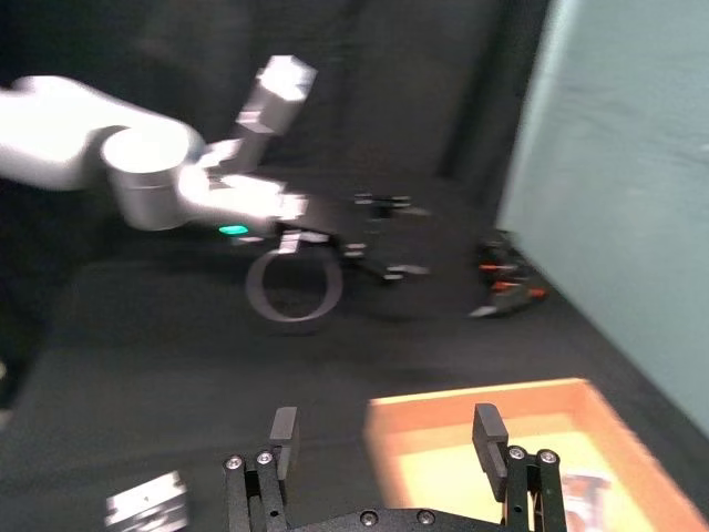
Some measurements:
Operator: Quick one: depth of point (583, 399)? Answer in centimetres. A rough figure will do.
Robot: Approximately 39 cm.
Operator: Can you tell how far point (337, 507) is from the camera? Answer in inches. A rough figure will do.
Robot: Depth: 12 in.
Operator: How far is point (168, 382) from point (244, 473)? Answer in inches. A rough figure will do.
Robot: ~11 in
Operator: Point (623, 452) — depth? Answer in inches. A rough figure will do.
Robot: Roughly 14 in.
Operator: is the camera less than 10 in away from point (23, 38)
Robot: Nope
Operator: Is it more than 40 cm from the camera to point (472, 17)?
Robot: Yep
